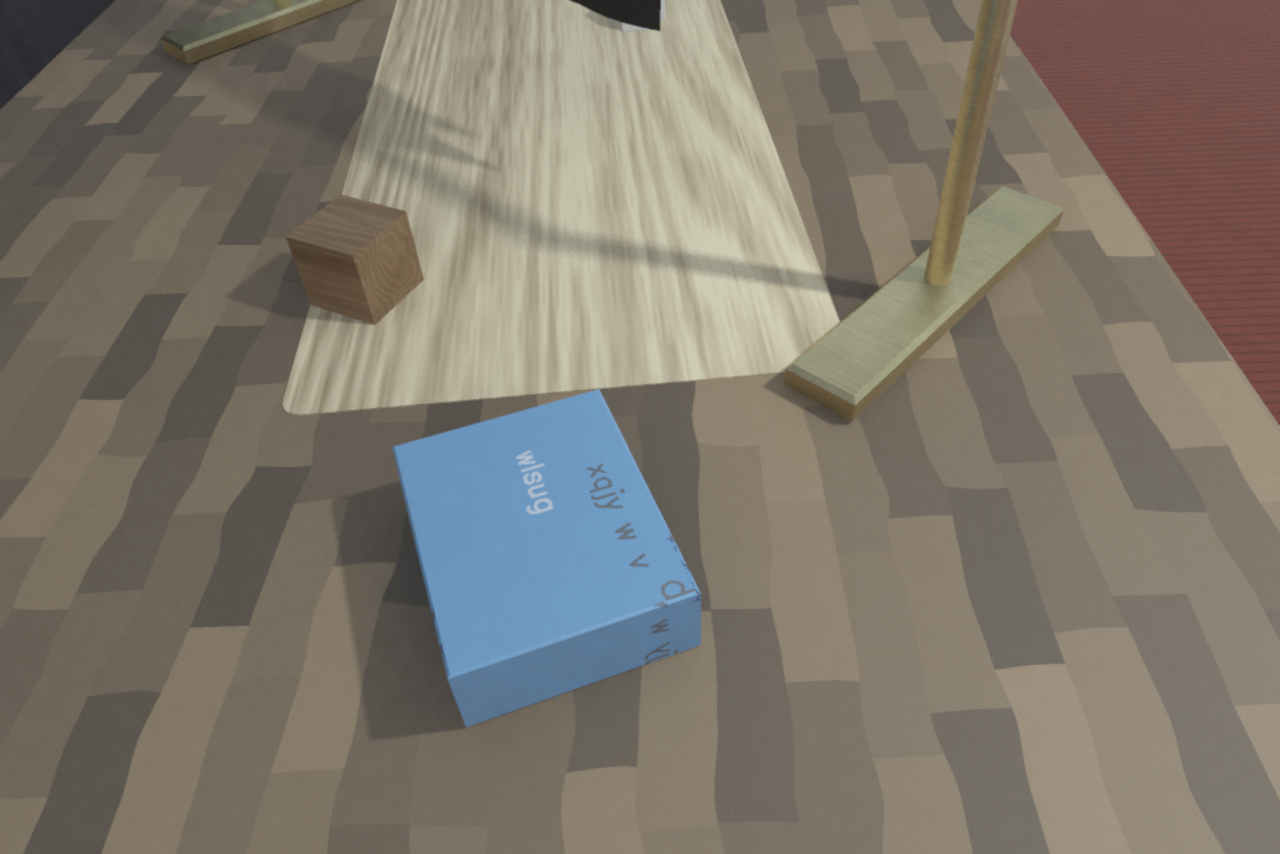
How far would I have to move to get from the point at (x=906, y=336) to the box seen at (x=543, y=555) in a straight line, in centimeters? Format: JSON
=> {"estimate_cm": 16.6}
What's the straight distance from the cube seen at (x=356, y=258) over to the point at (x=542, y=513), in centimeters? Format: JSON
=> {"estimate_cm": 15.0}
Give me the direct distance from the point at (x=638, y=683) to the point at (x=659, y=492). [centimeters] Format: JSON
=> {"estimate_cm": 7.1}
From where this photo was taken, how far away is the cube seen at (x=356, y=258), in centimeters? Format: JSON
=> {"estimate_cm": 35.7}
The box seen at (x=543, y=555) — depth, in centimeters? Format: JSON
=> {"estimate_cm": 25.8}
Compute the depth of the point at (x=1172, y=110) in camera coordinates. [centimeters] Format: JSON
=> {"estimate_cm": 189.9}
